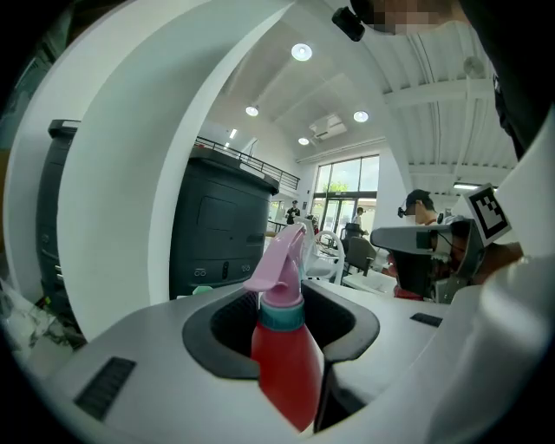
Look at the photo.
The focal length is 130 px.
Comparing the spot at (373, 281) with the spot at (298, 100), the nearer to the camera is the spot at (373, 281).
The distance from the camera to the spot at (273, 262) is 8 cm.
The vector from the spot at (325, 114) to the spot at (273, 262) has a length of 621 cm.
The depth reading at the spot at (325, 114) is 417 cm.
